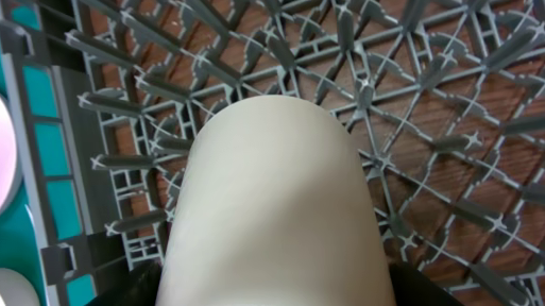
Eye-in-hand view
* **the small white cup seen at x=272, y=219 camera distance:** 0.074 metres
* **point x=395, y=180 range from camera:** 0.290 metres
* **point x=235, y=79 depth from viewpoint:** 0.304 metres
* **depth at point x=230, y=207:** 0.078 metres
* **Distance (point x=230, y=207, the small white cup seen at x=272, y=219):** 0.010 metres
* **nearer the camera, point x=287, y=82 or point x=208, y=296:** point x=208, y=296
